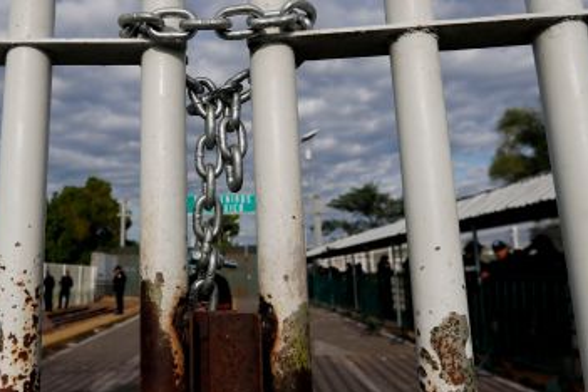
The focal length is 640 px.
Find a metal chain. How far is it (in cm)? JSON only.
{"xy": [210, 171], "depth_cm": 72.5}
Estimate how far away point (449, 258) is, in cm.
70.7
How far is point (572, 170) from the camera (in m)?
0.709
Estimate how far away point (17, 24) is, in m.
0.739
